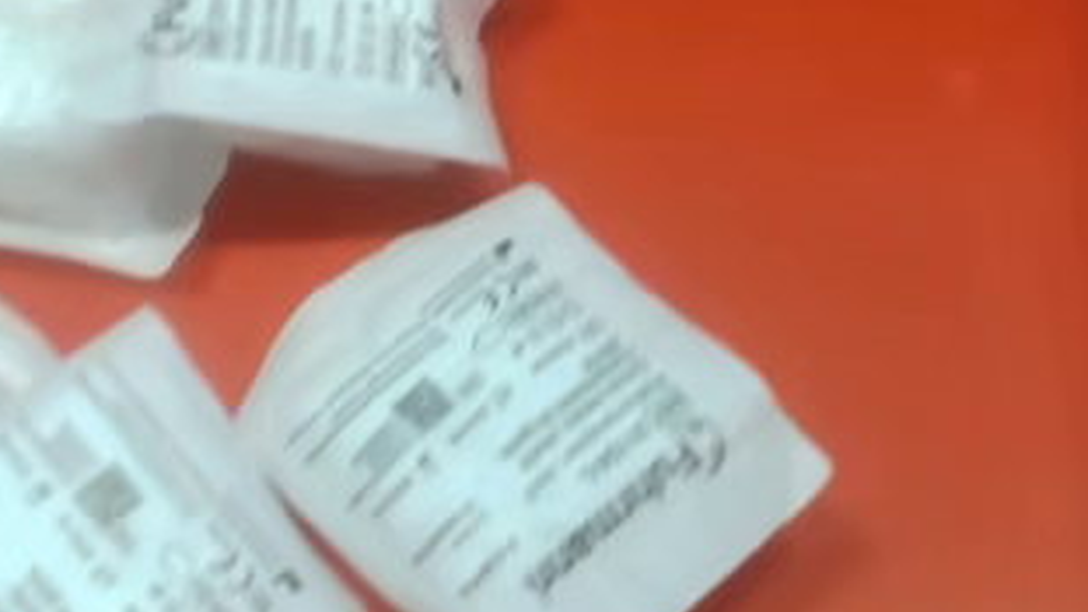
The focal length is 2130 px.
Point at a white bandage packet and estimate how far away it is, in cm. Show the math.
Position in the image: (505, 428)
Endpoints: (373, 582), (657, 302)
Size in the image = √((657 - 373)² + (582 - 302)²) = 399 px
Real size ≈ 6.8 cm
Distance = focal length · real size / size in the image = 2130 · 6.8 / 399 = 36.3 cm
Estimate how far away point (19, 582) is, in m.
0.344
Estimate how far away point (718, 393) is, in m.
0.358
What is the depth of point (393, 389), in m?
0.360
